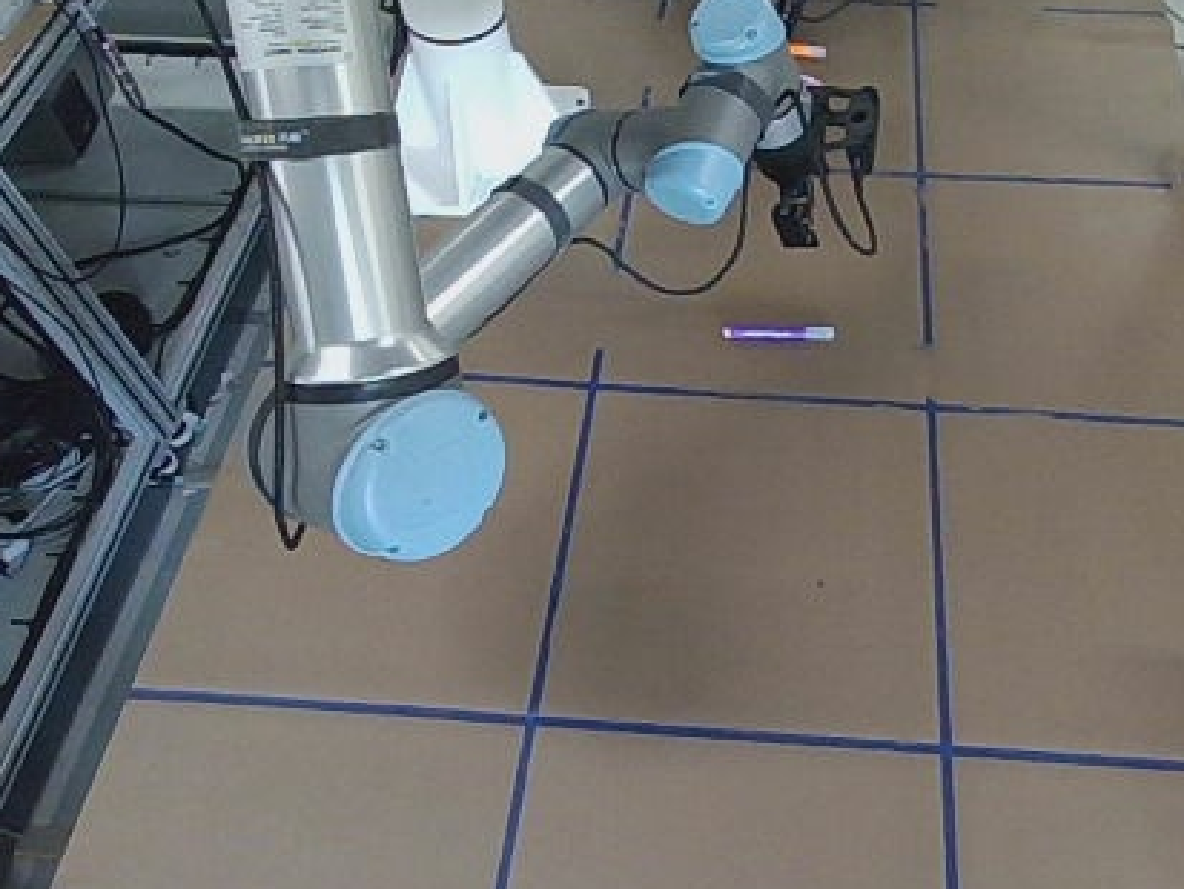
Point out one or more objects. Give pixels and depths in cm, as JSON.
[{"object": "purple highlighter pen", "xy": [738, 331], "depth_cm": 129.2}]
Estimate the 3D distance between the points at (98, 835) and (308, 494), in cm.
51.8
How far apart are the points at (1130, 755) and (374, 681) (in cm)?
73.6
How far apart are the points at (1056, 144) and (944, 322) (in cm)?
38.6
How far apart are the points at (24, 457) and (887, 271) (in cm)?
168.2
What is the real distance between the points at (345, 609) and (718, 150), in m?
0.60
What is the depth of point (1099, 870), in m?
0.95
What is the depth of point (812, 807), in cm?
97.7
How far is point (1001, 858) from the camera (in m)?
0.95
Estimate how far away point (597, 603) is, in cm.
109.4
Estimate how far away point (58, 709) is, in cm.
186.8
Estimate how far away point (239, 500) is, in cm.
116.0
